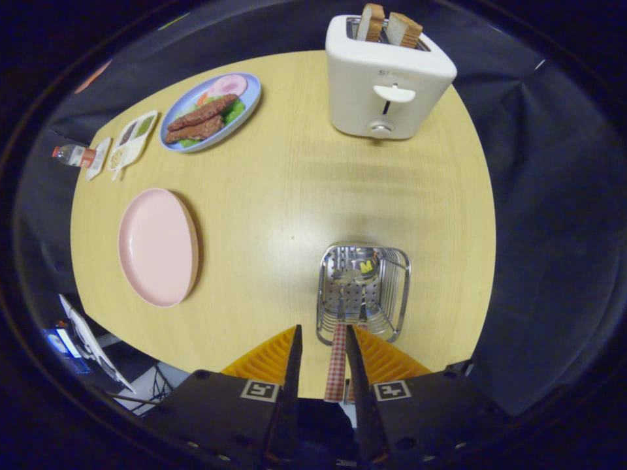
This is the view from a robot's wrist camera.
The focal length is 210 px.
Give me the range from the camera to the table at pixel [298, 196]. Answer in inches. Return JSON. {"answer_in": 10.8}
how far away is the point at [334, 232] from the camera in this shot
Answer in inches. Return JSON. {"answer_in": 10.5}
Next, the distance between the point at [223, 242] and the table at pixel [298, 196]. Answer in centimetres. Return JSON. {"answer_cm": 13.2}
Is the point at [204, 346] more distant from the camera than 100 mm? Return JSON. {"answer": true}
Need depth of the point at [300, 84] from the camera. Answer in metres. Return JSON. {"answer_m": 0.278}
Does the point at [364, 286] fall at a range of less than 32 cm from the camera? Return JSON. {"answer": true}
